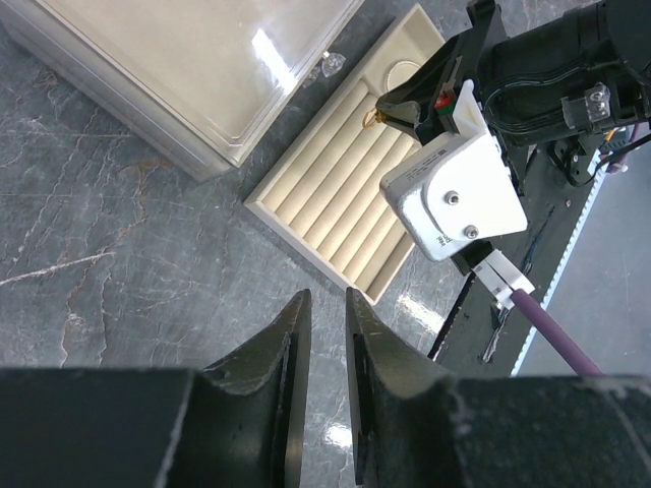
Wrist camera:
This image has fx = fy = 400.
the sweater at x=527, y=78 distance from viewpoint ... Sweater not found.
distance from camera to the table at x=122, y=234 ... 267 mm.
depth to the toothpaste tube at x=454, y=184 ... No toothpaste tube visible.
